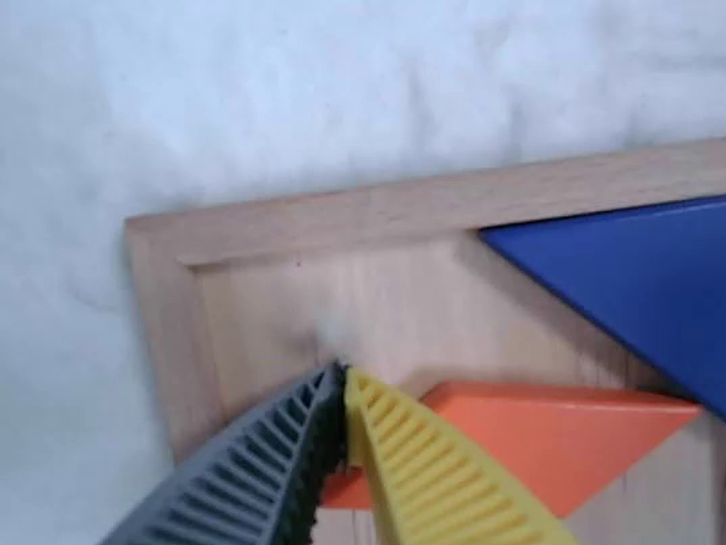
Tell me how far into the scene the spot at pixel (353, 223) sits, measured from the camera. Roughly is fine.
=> From the lens, the spot at pixel (353, 223) is about 10 centimeters away.
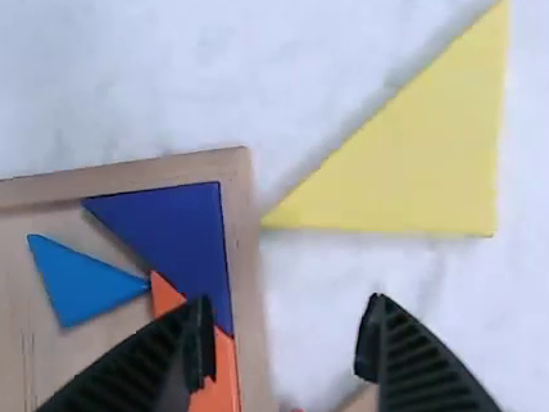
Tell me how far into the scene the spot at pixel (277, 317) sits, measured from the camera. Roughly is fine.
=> From the lens, the spot at pixel (277, 317) is about 19 centimeters away.
